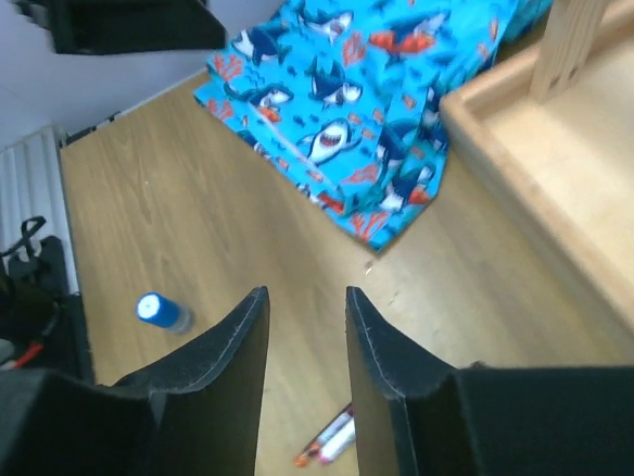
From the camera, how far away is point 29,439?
0.033 metres

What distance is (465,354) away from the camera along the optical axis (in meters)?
0.359

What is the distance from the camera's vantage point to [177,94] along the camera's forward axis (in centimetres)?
57.6

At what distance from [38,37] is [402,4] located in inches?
17.30

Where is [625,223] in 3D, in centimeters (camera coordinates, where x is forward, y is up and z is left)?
(36.3, 1.3, -27.0)

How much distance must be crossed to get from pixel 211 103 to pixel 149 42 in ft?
1.083

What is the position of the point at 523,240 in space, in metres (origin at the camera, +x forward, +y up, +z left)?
(0.384, -0.003, -0.189)

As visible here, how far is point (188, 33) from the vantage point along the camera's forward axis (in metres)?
0.229

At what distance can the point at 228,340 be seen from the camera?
0.097 m

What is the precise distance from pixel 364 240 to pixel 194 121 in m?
0.283

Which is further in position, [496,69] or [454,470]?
[496,69]

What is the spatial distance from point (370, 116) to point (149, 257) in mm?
295

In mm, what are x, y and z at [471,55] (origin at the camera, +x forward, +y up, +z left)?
(412, 177, -151)

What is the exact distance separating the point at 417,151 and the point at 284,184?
14.7 cm

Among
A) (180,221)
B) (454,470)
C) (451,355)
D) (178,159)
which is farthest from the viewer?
(178,159)

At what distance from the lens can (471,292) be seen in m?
0.378

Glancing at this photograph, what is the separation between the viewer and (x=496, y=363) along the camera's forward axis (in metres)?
0.350

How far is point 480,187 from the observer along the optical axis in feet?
1.361

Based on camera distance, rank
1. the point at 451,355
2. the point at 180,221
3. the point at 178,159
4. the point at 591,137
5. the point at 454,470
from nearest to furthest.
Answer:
the point at 454,470 → the point at 451,355 → the point at 591,137 → the point at 180,221 → the point at 178,159

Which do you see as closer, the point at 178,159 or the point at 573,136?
the point at 573,136

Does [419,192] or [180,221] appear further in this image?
[180,221]

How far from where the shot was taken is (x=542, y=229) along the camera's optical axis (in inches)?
13.59

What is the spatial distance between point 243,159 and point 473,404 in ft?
1.616
